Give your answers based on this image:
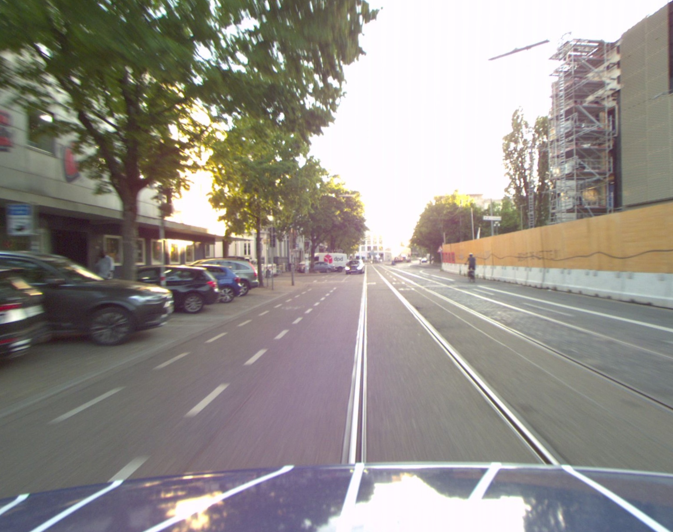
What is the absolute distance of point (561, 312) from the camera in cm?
1135

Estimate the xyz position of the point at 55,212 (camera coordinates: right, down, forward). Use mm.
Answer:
(-8200, -1595, 12389)

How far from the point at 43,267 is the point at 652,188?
3631cm

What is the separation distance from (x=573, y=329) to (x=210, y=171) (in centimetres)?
1367

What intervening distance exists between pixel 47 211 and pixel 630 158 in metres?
37.3

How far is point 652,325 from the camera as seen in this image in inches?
356

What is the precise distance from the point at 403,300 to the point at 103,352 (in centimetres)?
1022

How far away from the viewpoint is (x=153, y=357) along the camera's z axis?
7.72 metres

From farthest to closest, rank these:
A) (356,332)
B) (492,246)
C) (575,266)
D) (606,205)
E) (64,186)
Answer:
(606,205)
(492,246)
(575,266)
(64,186)
(356,332)

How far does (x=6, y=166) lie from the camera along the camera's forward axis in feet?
41.3

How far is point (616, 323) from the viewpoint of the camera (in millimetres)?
9354

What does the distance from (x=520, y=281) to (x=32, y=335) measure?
21382 mm

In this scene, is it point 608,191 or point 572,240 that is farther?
point 608,191

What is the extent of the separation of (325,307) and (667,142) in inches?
1149

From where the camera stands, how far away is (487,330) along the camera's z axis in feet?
29.0

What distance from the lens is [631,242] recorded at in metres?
12.5

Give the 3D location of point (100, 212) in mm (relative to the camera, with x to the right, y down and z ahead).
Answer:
(-8000, -1845, 14313)

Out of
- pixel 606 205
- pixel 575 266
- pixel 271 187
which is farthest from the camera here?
pixel 606 205

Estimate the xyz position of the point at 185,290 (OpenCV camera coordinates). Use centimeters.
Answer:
(-445, 73, 1239)

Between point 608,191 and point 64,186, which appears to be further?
point 608,191

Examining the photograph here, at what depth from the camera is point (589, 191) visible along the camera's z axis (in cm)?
3210

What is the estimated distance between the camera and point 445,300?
1540 centimetres

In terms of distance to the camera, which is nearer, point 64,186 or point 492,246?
point 64,186
